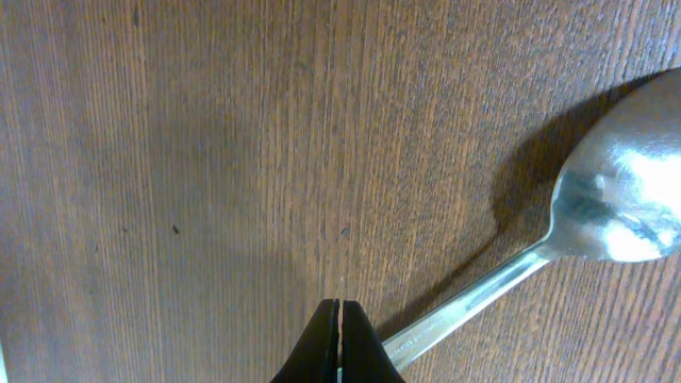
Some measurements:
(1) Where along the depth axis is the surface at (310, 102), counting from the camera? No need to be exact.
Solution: It's roughly 13 cm from the lens.
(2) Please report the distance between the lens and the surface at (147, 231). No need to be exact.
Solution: It's roughly 17 cm from the lens.
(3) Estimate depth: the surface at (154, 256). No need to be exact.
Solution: Estimated at 18 cm.
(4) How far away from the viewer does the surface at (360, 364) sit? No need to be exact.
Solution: 6 cm or so.
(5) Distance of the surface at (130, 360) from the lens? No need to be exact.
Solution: It's 20 cm away.
